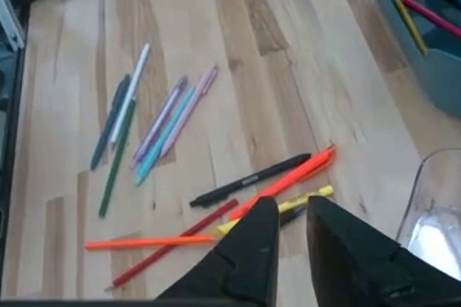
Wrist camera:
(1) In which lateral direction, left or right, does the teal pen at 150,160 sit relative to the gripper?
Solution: left
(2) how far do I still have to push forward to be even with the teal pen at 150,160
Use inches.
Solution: 14.6in
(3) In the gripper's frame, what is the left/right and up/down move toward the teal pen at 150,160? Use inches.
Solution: left: 5.2in, then down: 5.8in
